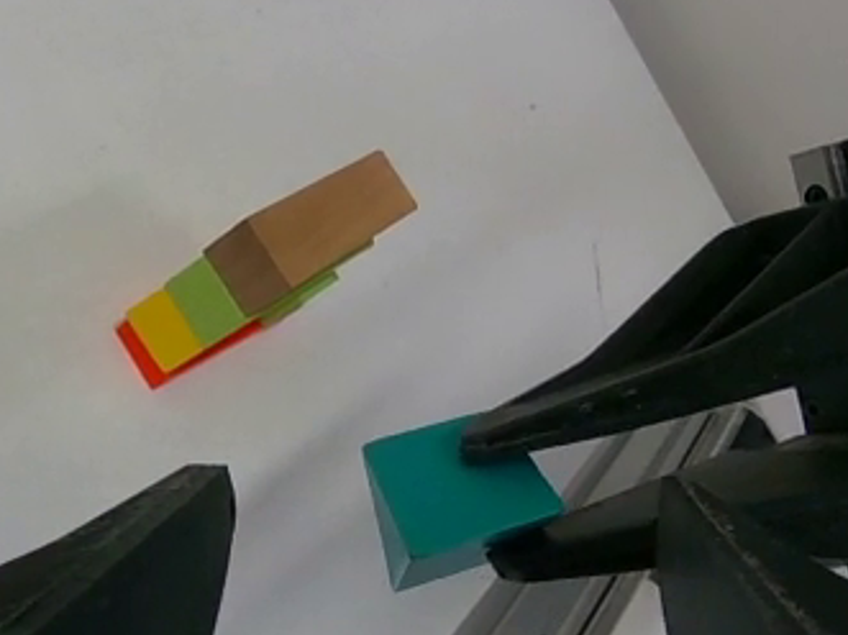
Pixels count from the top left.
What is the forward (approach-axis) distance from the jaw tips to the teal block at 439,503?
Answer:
0.3 in.
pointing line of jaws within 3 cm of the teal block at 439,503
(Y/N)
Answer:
Y.
